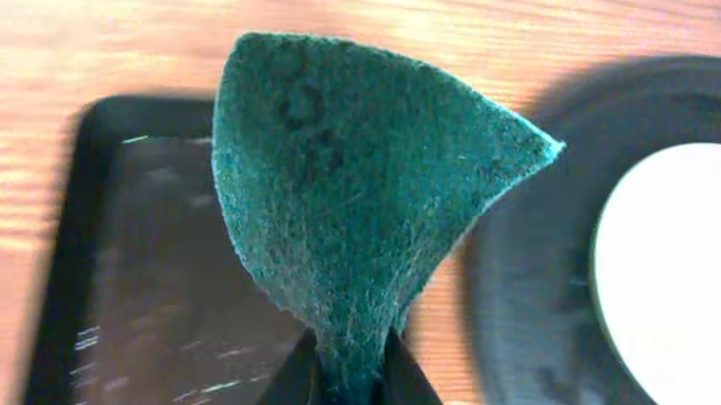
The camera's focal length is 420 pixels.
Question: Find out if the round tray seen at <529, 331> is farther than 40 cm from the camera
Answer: no

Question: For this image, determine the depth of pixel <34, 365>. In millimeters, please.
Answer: approximately 196 mm

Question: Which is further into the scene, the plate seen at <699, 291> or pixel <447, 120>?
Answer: the plate seen at <699, 291>

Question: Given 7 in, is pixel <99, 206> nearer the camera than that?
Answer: no

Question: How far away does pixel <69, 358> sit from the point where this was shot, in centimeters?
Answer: approximately 21.8 cm

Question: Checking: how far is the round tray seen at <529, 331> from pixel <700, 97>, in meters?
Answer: approximately 0.212 m

